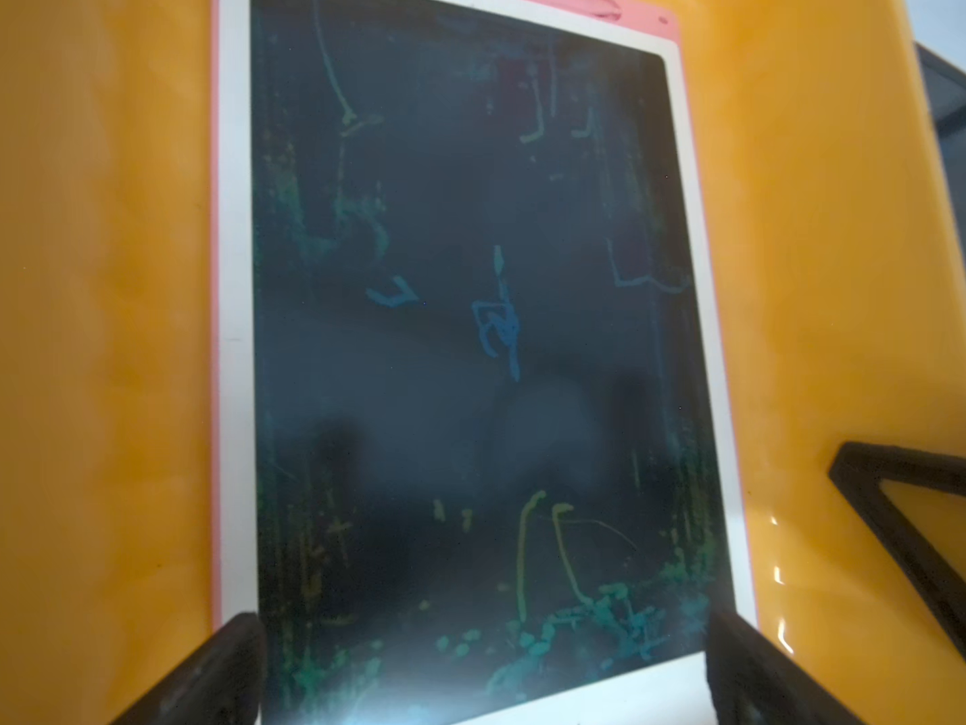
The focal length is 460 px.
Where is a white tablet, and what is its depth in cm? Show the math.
Location: (483, 530)
Opposite edges: (216, 390), (726, 388)
Apparent size = √((726 − 216)² + (390 − 388)²) = 510 px
True size ≈ 18.0 cm
Distance = focal length × true size / apparent size = 460 × 18.0 / 510 = 16.2 cm
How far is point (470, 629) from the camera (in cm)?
14.4
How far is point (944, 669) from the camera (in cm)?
13.4
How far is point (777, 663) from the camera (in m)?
0.076
